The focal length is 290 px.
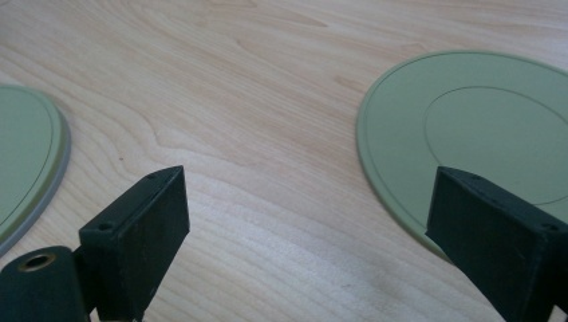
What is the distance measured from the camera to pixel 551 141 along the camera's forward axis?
16.2cm

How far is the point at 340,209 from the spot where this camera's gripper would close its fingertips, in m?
0.051

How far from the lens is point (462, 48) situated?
215 mm

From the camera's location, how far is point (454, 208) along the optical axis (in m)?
0.082

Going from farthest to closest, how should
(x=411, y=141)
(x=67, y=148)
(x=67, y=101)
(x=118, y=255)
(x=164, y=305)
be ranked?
1. (x=67, y=101)
2. (x=67, y=148)
3. (x=411, y=141)
4. (x=164, y=305)
5. (x=118, y=255)

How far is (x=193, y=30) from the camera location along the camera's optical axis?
252mm

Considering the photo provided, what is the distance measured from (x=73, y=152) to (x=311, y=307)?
0.579 ft

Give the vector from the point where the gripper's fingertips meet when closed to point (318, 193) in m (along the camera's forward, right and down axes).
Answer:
(0.048, 0.010, 0.012)

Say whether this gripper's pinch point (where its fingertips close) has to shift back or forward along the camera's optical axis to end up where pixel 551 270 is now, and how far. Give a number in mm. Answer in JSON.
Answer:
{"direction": "back", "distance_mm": 52}

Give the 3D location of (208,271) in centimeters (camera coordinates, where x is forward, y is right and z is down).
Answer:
(14.2, -3.7, 5.4)

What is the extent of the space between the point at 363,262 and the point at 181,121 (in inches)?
5.62

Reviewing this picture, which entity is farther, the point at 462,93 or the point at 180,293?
the point at 462,93

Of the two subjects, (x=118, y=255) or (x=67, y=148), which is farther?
(x=67, y=148)

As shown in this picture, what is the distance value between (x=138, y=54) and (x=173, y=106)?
0.074 metres

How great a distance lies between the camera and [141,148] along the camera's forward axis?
187 millimetres

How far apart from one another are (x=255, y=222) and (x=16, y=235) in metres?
0.130

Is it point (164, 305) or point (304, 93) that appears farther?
point (304, 93)

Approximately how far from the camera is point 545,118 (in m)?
0.170

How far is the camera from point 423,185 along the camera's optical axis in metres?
0.153

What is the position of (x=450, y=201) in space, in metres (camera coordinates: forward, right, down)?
(0.083, 0.048, 0.012)

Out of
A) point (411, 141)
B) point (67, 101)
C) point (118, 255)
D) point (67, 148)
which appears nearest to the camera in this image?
point (118, 255)

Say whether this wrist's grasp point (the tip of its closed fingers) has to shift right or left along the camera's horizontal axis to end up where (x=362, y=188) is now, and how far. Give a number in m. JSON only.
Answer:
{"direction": "right", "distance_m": 0.034}

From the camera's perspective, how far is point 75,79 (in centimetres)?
22.8

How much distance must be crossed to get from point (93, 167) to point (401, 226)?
18.4 cm

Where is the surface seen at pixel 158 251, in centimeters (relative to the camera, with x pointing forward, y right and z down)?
(7.5, -3.2, 2.3)

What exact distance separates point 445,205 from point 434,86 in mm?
132

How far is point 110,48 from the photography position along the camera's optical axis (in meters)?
0.247
